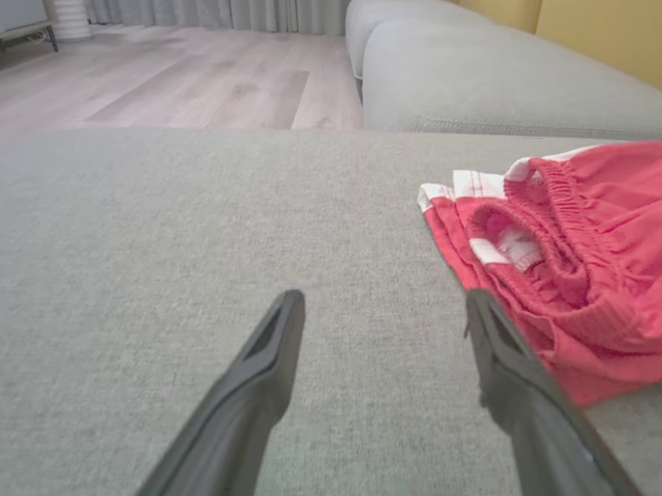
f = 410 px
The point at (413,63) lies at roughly 0.79 metres from the camera.
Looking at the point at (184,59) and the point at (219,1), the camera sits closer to the point at (184,59).
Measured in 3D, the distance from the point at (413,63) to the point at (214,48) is 2.28 metres.
